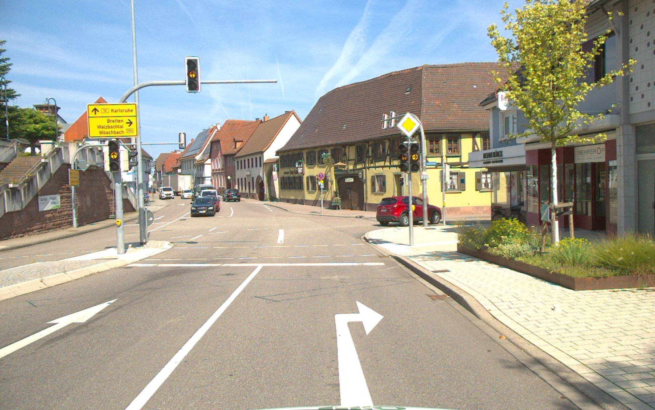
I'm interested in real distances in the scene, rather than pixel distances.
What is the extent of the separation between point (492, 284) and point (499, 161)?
18.3 m

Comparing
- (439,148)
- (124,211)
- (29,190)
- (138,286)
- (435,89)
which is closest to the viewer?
(138,286)

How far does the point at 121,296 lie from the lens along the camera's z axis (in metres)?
9.27

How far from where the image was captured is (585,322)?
6.63 metres

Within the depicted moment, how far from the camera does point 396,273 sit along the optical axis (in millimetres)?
12092

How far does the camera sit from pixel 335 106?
2319 inches

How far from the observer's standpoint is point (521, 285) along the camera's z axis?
8890 millimetres

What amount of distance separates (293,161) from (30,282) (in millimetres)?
53309

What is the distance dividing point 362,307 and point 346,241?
13.7m

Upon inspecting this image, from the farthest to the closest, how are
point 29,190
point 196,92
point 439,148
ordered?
point 439,148, point 29,190, point 196,92

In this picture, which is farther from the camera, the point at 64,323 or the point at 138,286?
the point at 138,286

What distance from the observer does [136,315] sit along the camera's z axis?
764cm

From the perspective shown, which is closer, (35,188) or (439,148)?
(35,188)

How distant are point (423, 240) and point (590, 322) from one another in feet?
44.8

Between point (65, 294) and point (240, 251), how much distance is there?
8686 mm

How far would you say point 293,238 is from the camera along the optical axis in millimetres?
24174

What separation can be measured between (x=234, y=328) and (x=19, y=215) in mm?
25954

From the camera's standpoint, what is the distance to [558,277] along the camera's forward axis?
895 centimetres

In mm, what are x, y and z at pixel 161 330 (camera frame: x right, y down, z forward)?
(-2092, 1496, 6721)

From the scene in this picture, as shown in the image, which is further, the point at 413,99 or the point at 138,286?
the point at 413,99

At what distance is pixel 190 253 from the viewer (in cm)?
1748

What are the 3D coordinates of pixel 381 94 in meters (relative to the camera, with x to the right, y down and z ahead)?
(4.60, -9.62, 52.12)

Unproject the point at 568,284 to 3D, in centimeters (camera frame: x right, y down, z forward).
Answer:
(372, 125, 871)
